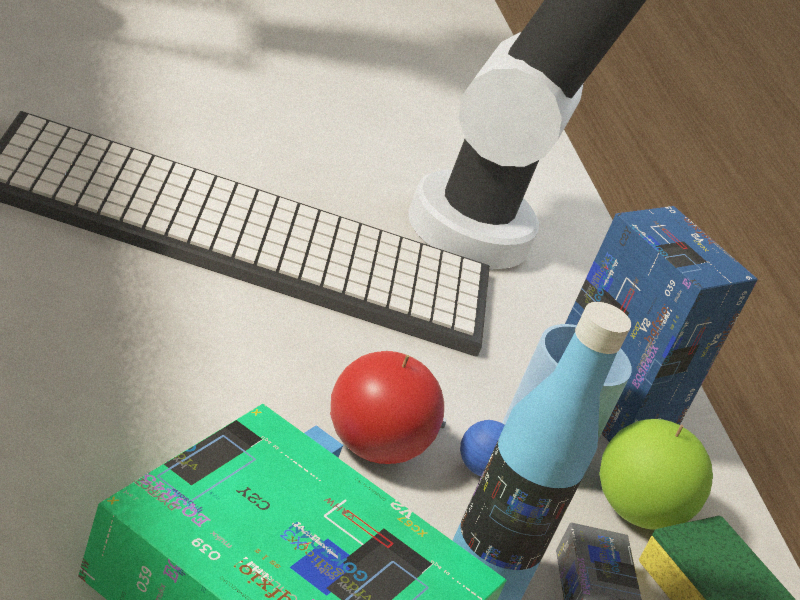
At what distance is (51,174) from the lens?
1.293 m

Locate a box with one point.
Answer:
(664, 308)

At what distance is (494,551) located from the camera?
1.033m

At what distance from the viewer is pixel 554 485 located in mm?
999

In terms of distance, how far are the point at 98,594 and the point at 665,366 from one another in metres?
0.480

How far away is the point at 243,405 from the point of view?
3.792 ft

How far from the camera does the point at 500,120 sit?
1345mm

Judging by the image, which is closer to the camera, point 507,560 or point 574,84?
point 507,560

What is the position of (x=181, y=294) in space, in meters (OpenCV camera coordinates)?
(-0.173, -0.004, 1.244)

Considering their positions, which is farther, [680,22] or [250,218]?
[680,22]

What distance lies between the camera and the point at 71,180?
1.295 meters

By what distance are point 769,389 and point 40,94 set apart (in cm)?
178.4

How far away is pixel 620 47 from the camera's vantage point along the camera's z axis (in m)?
3.977

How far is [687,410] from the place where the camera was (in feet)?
4.208

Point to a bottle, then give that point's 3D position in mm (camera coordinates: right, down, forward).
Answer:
(542,455), at (90, 98, 987)

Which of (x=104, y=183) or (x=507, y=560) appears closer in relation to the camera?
(x=507, y=560)

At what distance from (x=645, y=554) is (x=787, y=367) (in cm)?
188.4

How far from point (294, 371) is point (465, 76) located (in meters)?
0.633

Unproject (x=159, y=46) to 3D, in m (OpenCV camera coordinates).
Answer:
(-0.241, -0.254, 1.572)
